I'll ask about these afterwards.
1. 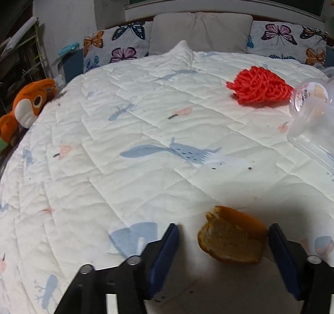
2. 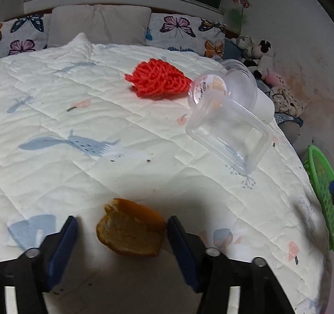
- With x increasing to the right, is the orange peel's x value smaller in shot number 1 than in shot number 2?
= no
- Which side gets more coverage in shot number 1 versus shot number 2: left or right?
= left
